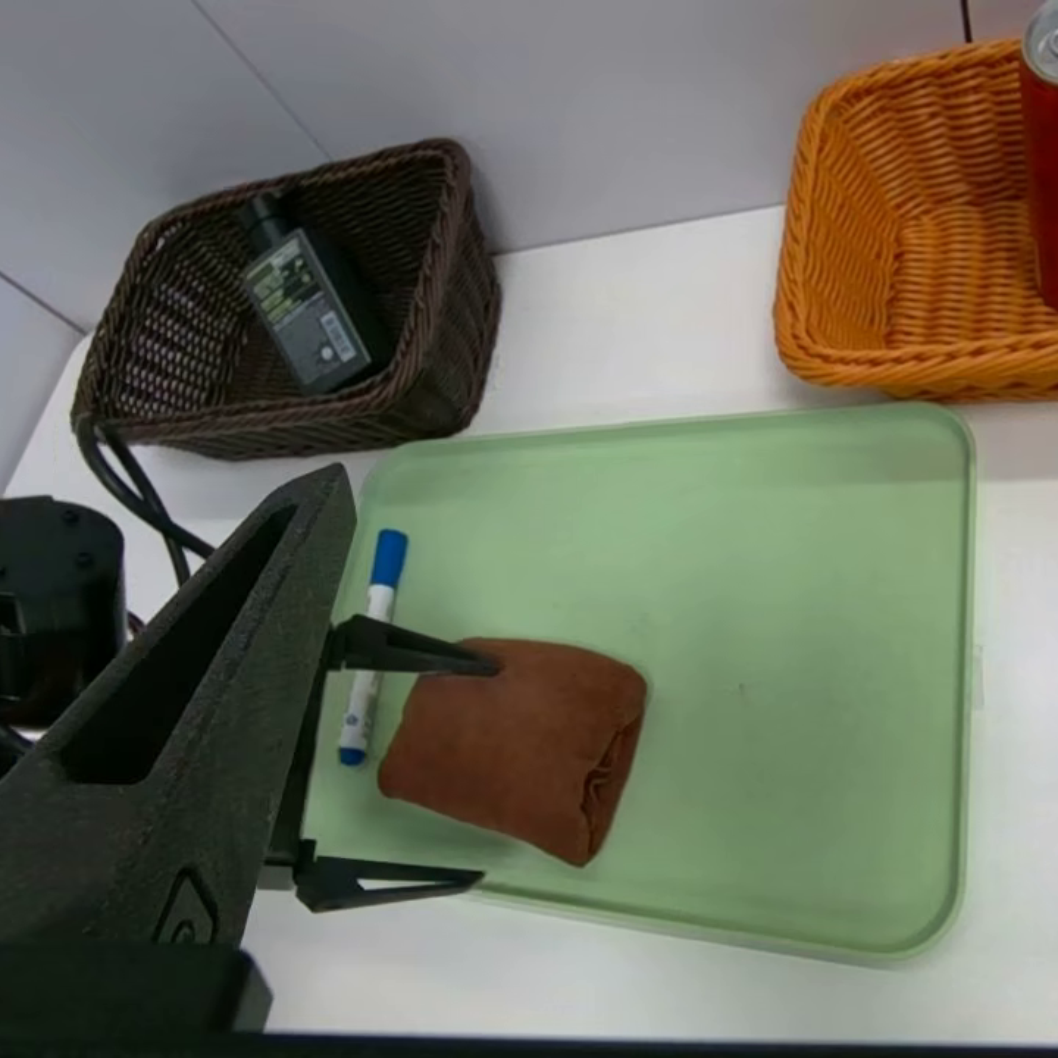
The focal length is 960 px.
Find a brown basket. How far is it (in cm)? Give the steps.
Pixel: (188, 384)
Opposite edges: (85, 361), (493, 275)
Span in pixels = sqrt((493 - 85)^2 + (361 - 275)^2) = 417 px
Physical span: about 29.5 cm
Depth = focal length * physical span / span in pixels = 960 * 29.5 / 417 = 67.9 cm
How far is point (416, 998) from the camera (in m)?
0.468
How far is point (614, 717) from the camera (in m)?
0.457
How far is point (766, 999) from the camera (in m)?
0.405
